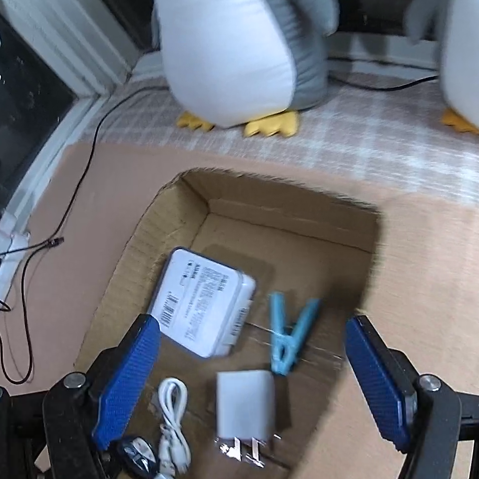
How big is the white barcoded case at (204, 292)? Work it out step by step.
Real size ≈ 6.7 cm
Opposite edges: (182, 347), (217, 261)
Size in the image = √((217 − 182)² + (347 − 261)²) = 93 px
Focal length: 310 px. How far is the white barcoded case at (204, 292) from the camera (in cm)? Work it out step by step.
Depth = focal length × real size ÷ size in the image = 310 × 6.7 ÷ 93 = 22.3 cm
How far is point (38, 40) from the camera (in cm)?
36.3
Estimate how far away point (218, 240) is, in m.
0.264
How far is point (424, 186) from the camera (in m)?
0.225
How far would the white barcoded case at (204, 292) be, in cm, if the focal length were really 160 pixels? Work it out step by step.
Depth = focal length × real size ÷ size in the image = 160 × 6.7 ÷ 93 = 11.5 cm
